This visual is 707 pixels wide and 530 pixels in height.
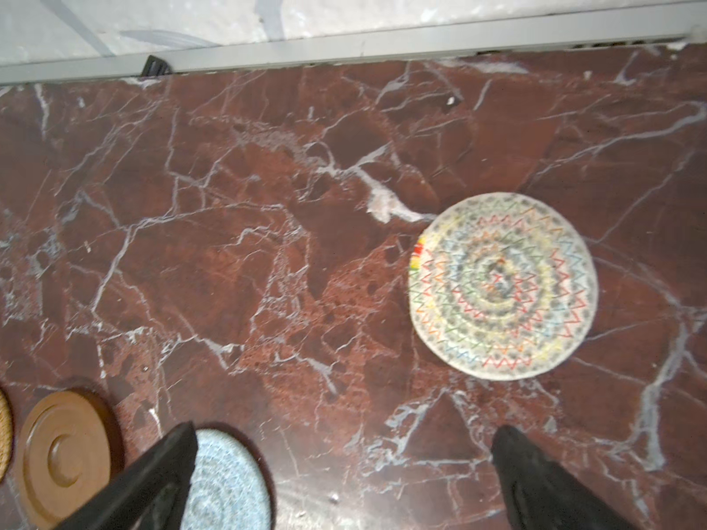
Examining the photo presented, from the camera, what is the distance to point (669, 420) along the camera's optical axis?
6.64 inches

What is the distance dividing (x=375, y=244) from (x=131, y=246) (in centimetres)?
22.0

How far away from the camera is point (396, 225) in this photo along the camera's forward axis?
21.1 centimetres

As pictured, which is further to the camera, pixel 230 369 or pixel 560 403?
pixel 230 369

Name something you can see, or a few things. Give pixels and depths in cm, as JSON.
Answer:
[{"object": "cream braided coaster", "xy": [503, 286], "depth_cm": 18.7}]

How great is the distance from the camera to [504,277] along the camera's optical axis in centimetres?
18.8

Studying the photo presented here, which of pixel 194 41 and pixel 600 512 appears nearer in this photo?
pixel 600 512

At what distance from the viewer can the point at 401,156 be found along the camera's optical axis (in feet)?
0.704

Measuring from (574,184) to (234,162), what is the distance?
0.796 ft

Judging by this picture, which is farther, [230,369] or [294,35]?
[294,35]

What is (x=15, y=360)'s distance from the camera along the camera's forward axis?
27.8 centimetres

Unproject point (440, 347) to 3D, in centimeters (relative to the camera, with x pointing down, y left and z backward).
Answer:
(4.9, -5.4, -19.0)

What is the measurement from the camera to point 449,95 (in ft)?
0.693

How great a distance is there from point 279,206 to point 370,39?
145 mm

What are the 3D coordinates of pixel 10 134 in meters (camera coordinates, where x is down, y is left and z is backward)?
(-0.135, 0.378, -0.312)

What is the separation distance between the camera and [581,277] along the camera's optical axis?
178mm

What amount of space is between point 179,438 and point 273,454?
6.04 inches

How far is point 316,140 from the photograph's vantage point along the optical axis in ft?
0.755
